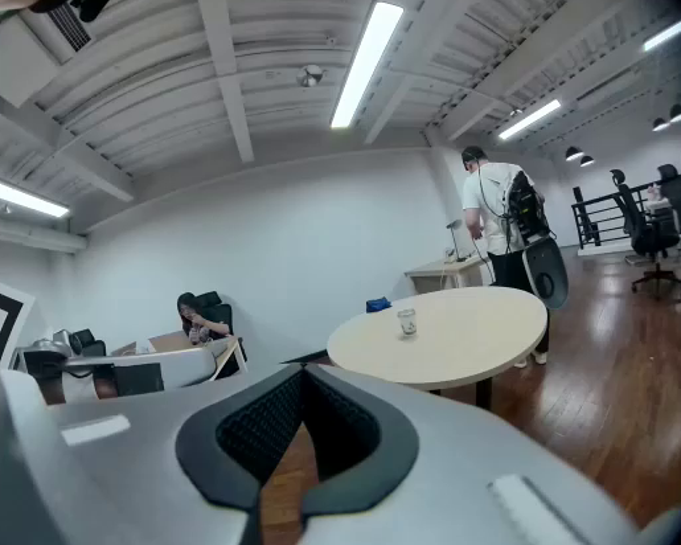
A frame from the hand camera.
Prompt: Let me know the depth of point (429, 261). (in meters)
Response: about 2.72 meters

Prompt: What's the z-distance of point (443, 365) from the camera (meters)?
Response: about 0.51 meters

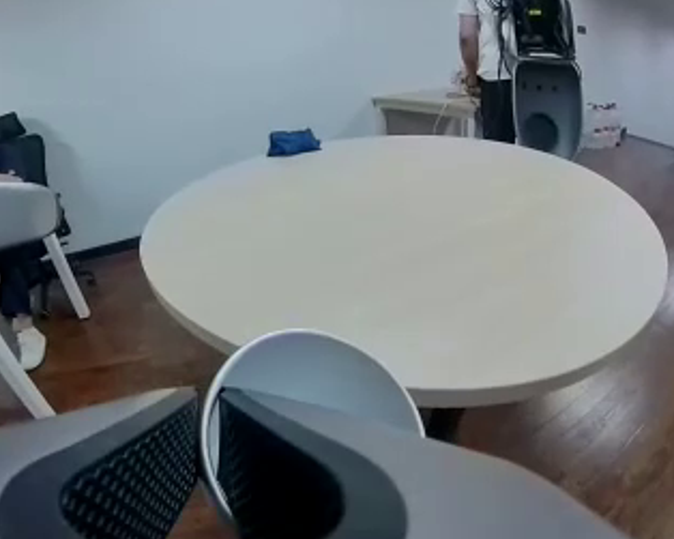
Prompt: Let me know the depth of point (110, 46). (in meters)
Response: about 1.25 meters

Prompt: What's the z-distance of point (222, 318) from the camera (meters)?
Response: about 0.32 meters

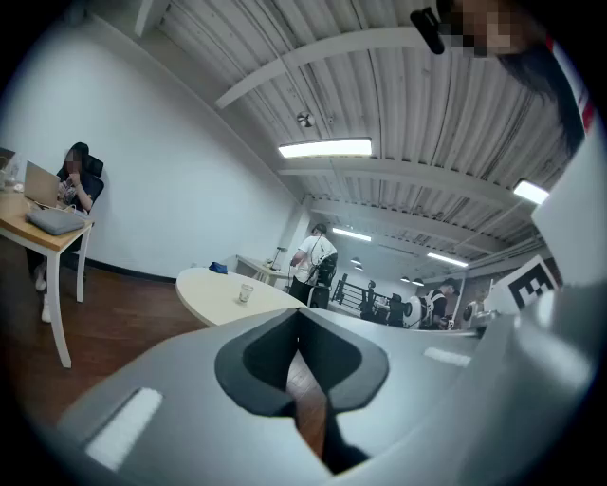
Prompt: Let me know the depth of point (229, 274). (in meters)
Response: about 1.13 meters

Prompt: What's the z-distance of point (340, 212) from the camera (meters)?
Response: about 3.30 meters

